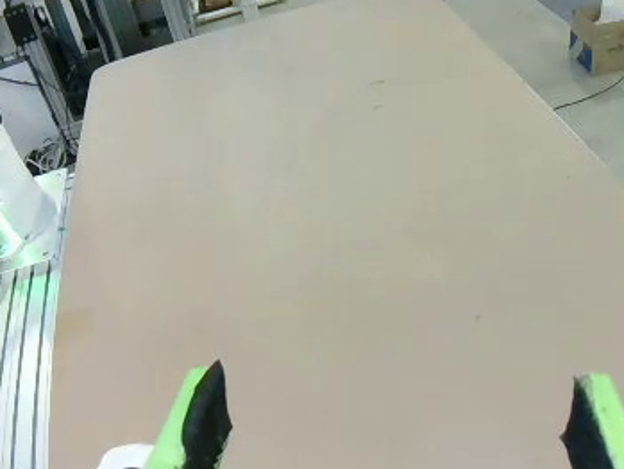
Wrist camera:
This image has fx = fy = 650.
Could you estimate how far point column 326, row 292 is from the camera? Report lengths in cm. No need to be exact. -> 60cm
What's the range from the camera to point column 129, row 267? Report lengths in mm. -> 677mm
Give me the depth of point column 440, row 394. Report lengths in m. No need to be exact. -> 0.49m
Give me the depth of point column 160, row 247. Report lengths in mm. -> 690mm
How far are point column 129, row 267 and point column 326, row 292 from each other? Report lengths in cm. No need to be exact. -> 23cm
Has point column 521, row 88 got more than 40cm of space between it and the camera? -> Yes
